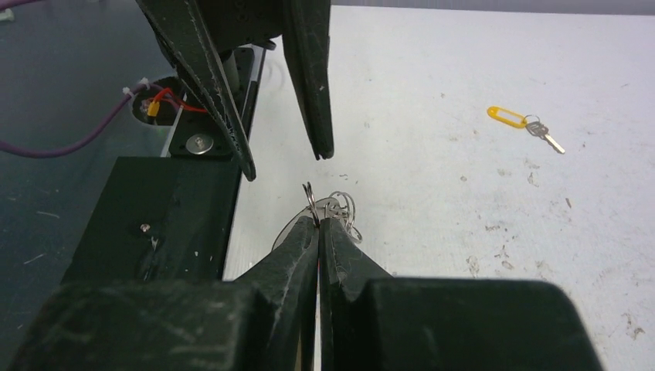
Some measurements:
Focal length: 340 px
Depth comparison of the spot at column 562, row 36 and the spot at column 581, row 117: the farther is the spot at column 562, row 36.
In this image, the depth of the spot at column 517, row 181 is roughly 36.5 cm.
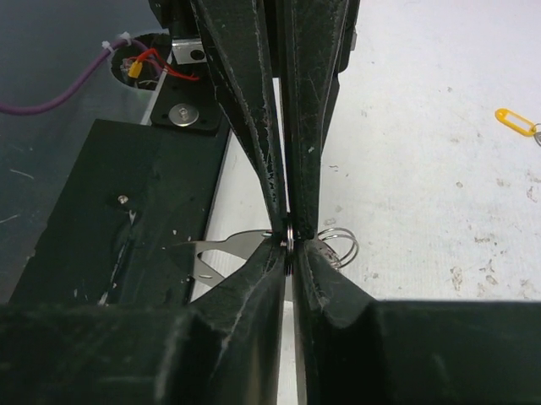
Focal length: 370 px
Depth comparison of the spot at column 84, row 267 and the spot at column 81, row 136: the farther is the spot at column 81, row 136.
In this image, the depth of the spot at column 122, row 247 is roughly 32.1 cm.
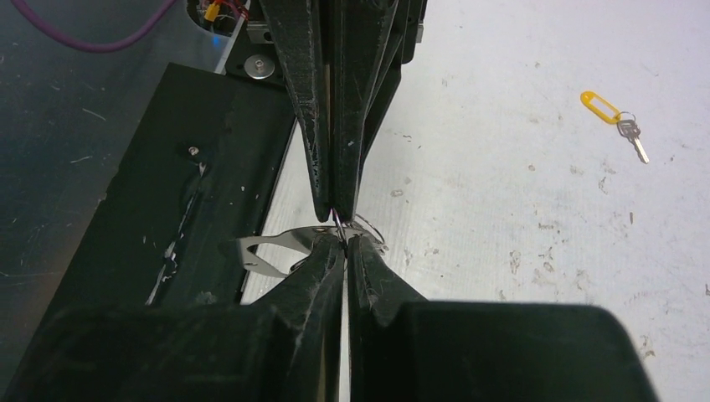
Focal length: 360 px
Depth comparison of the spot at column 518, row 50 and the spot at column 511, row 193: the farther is the spot at column 518, row 50.
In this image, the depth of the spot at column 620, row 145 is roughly 39.1 cm.
